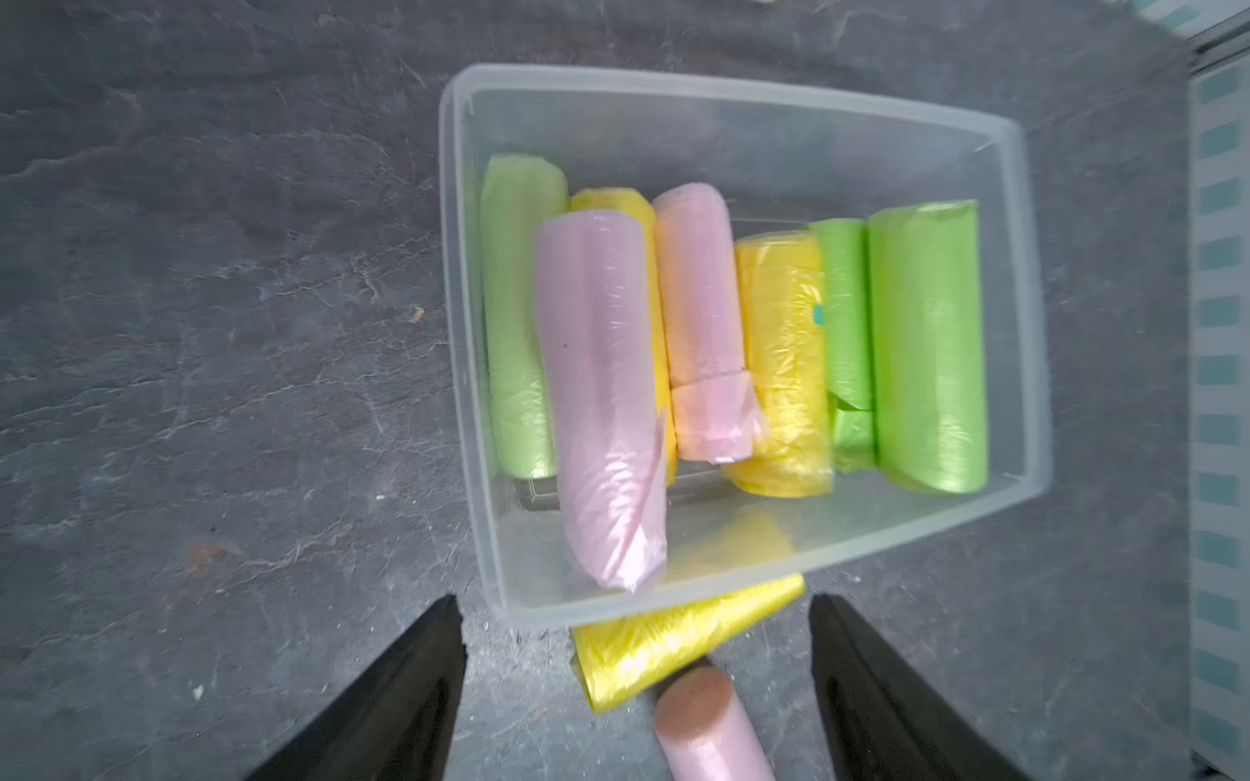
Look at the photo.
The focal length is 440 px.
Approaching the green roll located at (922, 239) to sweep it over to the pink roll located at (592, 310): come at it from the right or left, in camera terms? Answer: Right.
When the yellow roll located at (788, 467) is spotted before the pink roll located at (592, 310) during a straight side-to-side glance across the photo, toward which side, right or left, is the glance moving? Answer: Left.
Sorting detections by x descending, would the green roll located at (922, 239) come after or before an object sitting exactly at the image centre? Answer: Before.
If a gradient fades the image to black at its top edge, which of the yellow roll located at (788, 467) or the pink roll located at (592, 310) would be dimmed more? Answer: The pink roll.
